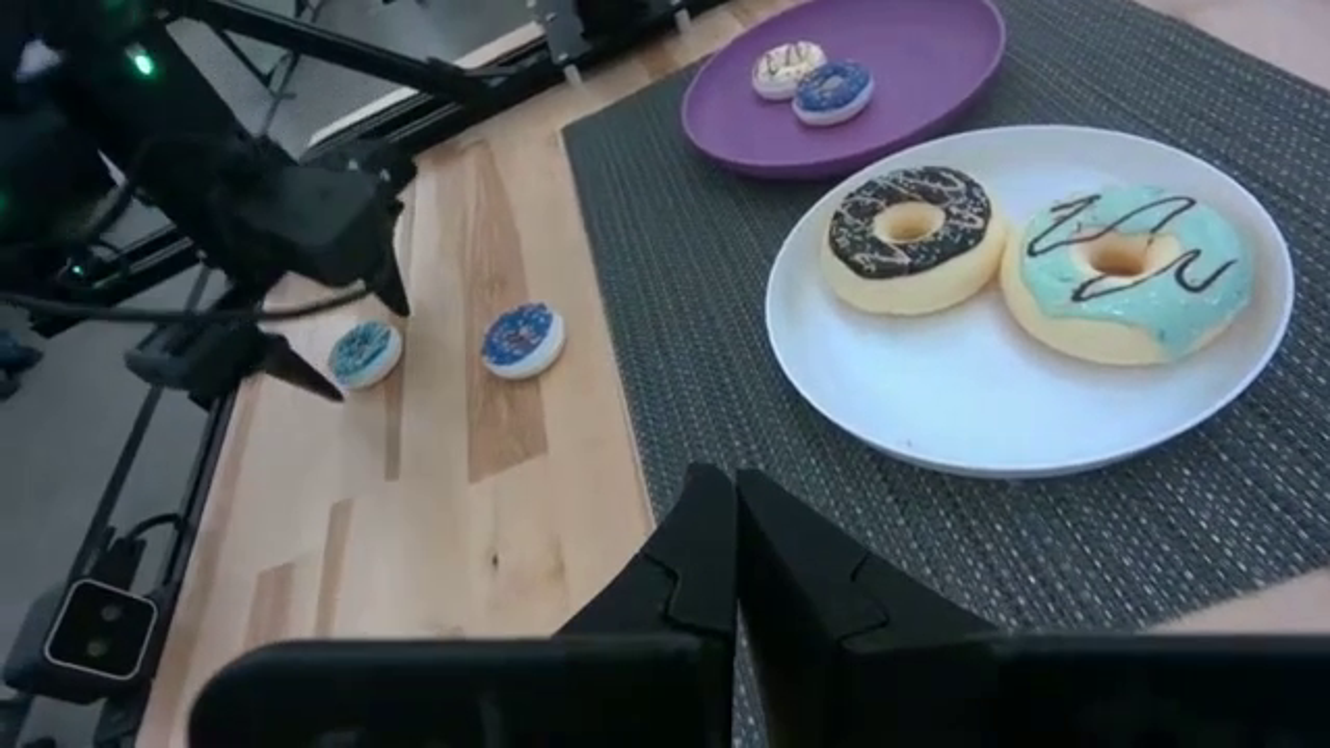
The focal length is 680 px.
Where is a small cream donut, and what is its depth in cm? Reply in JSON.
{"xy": [796, 59], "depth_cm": 44.8}
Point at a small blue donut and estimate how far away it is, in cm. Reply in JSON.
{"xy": [838, 82], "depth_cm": 41.5}
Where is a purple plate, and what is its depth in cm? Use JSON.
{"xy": [929, 42], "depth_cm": 42.4}
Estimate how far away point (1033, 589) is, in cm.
22.7
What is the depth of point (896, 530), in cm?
25.6
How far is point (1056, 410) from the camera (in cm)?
25.6
